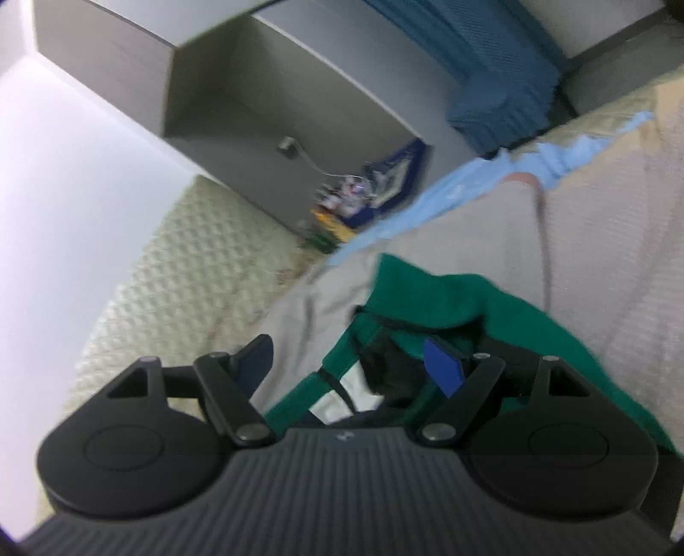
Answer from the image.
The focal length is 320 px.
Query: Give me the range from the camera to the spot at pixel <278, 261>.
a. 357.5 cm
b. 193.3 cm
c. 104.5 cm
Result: c
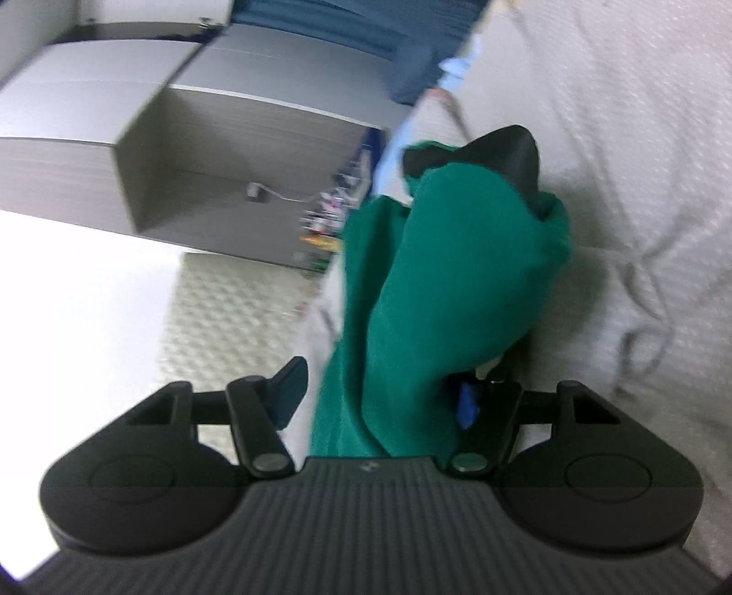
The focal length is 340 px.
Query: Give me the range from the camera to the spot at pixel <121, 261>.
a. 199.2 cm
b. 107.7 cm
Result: b
